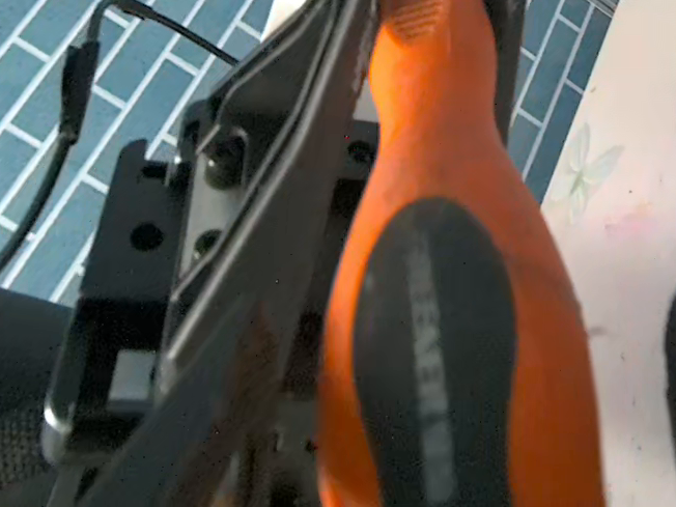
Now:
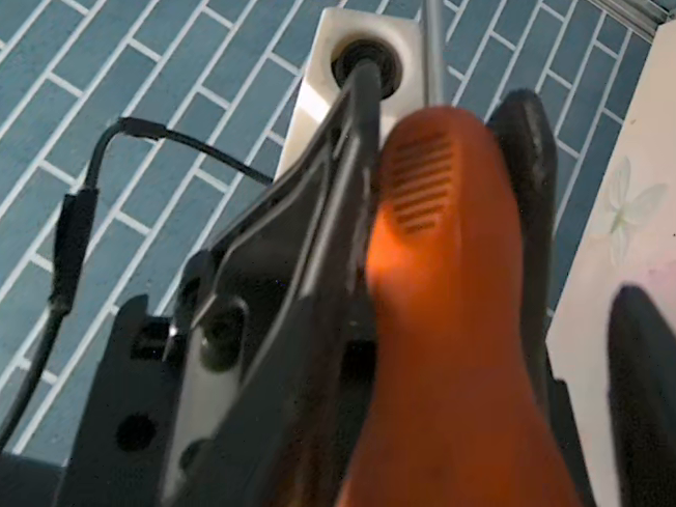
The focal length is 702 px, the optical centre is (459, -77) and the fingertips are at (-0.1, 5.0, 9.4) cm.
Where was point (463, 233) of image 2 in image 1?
[452, 41]
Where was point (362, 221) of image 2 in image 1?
[368, 34]
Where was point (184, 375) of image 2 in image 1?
[190, 191]
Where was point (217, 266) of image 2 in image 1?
[217, 107]
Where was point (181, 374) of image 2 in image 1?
[188, 191]
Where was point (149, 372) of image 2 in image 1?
[156, 192]
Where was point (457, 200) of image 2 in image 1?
[447, 17]
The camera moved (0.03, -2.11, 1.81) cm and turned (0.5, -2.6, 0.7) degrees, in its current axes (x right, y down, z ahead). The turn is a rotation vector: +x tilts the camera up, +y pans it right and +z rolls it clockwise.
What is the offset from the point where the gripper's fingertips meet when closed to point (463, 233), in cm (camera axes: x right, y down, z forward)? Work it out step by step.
In image 1: (452, 41)
Lens distortion: small
Corrected for the turn = (452, 41) rotated by (-0.5, 2.6, -0.7) degrees = (485, 47)
Parallax in y = 47 - 233 = -186 px
Pixels from centre = 47 - (-77) = 124 px
Depth = (focal length * move down - pixels from centre * move ahead) / parallax = (702 * (-2.11) - 124 * 1.81) / (-186) = (-1481.22 - 224.44) / (-186) = -1705.66 / (-186) = 9.2 cm
Right of the camera: about 0.1 cm
Down from the camera: about 3.8 cm
From the fingertips = (right, down, depth) - fingertips = (0.1, 3.8, 9.2) - (-0.1, 5.0, 9.4) = (0.2, -1.2, -0.2) cm
Between the fingers? maybe
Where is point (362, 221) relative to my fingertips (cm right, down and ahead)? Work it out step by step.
In image 1: (368, 34)
Lens distortion: small
Corrected for the turn = (368, 34) rotated by (-0.5, 2.6, -0.7) degrees = (402, 41)
Parallax in y = 41 - 221 = -180 px
Pixels from centre = 41 - (-77) = 118 px
Depth = (focal length * move down - pixels from centre * move ahead) / parallax = (702 * (-2.11) - 118 * 1.81) / (-180) = (-1481.22 - 213.58) / (-180) = -1694.8 / (-180) = 9.4 cm
Right of the camera: about -1.3 cm
Down from the camera: about 3.7 cm
From the fingertips = (right, down, depth) - fingertips = (-1.3, 3.7, 9.4) - (-0.1, 5.0, 9.4) = (-1.2, -1.3, 0.0) cm
Between the fingers? maybe
